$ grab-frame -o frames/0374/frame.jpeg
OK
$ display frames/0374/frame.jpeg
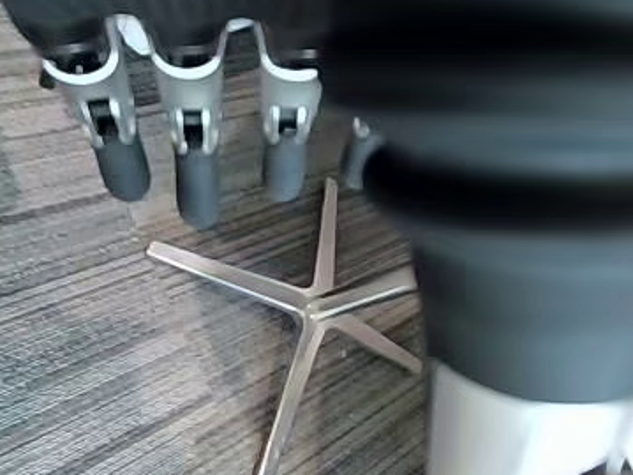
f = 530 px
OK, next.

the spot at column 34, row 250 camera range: 56.5 centimetres
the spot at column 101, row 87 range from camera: 13.0 centimetres
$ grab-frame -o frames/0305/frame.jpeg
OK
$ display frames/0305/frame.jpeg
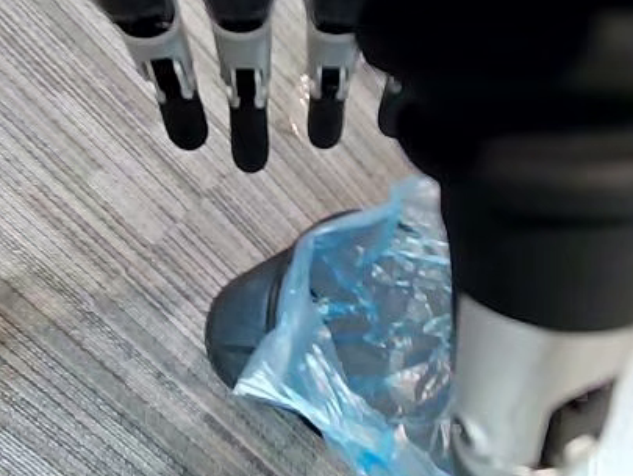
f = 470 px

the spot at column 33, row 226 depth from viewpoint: 51.0 centimetres
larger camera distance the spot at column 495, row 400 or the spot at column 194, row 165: the spot at column 194, row 165
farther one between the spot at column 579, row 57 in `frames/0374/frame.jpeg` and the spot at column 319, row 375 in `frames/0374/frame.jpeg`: the spot at column 319, row 375 in `frames/0374/frame.jpeg`
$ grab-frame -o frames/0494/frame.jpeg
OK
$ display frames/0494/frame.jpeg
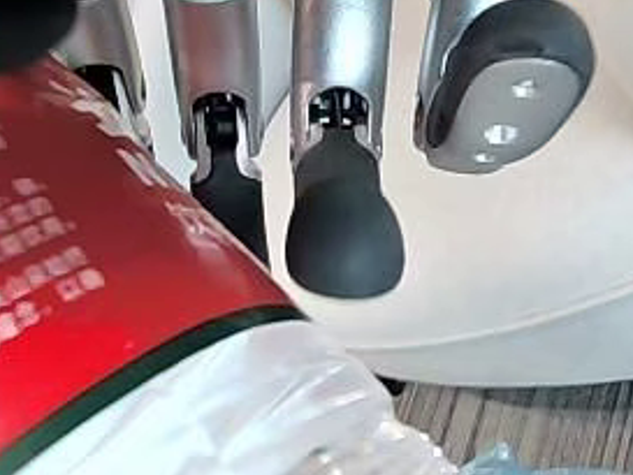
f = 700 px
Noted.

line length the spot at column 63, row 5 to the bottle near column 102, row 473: 4.2 centimetres
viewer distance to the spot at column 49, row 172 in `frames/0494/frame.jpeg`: 7.8 centimetres
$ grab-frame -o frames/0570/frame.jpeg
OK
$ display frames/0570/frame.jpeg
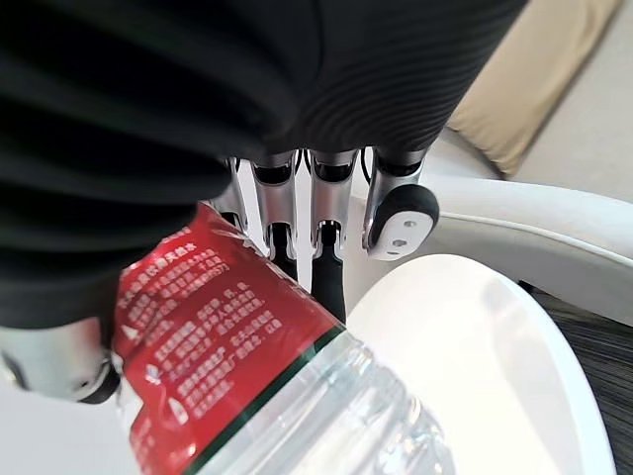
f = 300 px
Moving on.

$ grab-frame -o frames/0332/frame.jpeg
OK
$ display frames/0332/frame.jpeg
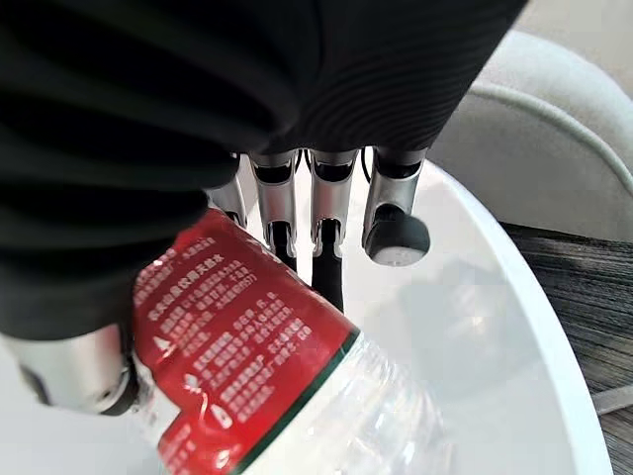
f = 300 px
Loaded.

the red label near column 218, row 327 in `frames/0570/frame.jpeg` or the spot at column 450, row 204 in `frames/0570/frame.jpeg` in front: the red label near column 218, row 327 in `frames/0570/frame.jpeg`
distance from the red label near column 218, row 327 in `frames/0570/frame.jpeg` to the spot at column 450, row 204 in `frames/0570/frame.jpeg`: 41.3 centimetres
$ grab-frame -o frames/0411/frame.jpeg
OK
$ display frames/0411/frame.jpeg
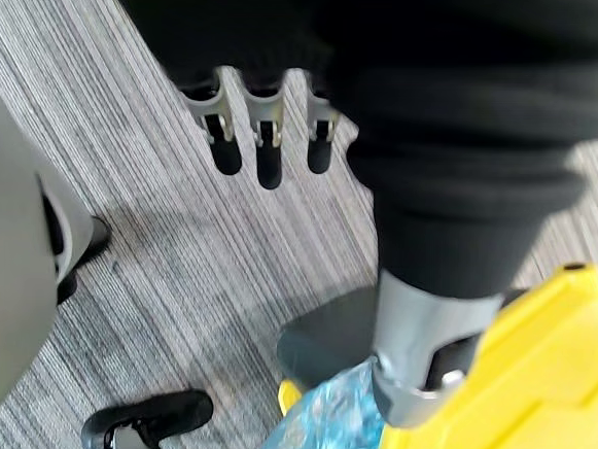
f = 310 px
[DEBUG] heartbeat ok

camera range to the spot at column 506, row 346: 25.4 centimetres
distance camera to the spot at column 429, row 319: 6.6 centimetres
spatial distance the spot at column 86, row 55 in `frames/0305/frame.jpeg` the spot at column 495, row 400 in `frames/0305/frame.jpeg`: 64.2 centimetres
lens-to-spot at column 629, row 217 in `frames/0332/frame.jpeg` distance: 27.6 centimetres
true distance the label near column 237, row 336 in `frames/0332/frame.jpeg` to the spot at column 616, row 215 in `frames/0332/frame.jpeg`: 37.2 centimetres
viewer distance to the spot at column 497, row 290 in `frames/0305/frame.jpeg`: 6.1 centimetres
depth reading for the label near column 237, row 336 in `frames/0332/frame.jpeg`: 7.6 centimetres
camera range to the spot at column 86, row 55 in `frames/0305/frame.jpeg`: 57.5 centimetres
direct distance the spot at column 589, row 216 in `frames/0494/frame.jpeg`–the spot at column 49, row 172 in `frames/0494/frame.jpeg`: 41.9 centimetres
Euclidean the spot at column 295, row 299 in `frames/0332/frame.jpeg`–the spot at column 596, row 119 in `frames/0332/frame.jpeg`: 29.4 centimetres
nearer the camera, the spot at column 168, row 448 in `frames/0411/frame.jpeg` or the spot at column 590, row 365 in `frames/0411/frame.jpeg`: the spot at column 590, row 365 in `frames/0411/frame.jpeg`
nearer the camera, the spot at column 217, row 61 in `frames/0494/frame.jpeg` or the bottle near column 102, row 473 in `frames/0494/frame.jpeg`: the bottle near column 102, row 473 in `frames/0494/frame.jpeg`
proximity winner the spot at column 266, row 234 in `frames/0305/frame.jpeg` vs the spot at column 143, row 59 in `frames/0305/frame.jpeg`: the spot at column 143, row 59 in `frames/0305/frame.jpeg`
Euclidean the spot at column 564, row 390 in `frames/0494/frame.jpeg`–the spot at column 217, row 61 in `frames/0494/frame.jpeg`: 76.8 centimetres
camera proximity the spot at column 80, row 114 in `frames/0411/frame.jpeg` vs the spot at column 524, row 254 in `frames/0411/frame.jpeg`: the spot at column 524, row 254 in `frames/0411/frame.jpeg`
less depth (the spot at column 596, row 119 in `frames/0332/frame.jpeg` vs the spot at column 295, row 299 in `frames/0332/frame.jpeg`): the spot at column 295, row 299 in `frames/0332/frame.jpeg`
